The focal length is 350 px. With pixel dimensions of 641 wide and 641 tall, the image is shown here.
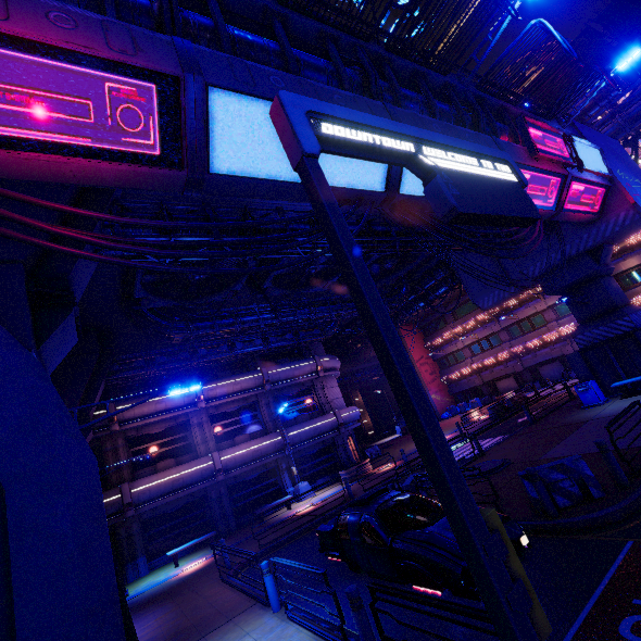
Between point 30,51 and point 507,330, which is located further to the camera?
point 507,330

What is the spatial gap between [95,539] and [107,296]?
1471 centimetres

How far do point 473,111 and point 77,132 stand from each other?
39.3 feet

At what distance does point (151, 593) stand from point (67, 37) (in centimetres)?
1815

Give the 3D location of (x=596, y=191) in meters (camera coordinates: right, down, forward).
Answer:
(12.78, -5.96, 16.57)

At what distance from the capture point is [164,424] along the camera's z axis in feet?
71.8

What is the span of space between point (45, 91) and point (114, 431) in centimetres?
1952

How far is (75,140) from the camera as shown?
16.5 feet

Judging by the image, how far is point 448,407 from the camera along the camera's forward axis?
42081 mm

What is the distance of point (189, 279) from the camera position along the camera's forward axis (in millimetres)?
15243

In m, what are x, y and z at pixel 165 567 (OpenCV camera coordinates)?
(-8.16, 13.00, 17.94)

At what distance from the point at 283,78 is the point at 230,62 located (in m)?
1.09

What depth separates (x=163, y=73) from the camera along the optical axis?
5.35m

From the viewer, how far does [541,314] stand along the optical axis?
35.5 m

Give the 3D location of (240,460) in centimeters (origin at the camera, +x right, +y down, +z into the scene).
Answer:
(-518, 900, 2219)

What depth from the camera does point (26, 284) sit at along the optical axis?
6.23 meters

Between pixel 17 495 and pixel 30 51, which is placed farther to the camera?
pixel 30 51

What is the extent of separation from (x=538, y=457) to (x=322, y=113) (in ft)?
45.9

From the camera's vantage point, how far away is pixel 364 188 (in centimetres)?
850

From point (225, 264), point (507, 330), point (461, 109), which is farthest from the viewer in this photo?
point (507, 330)

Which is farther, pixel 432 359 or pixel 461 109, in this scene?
pixel 432 359

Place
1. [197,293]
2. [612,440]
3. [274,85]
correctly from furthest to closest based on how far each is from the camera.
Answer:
[197,293] > [612,440] > [274,85]

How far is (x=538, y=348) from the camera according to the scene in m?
36.0
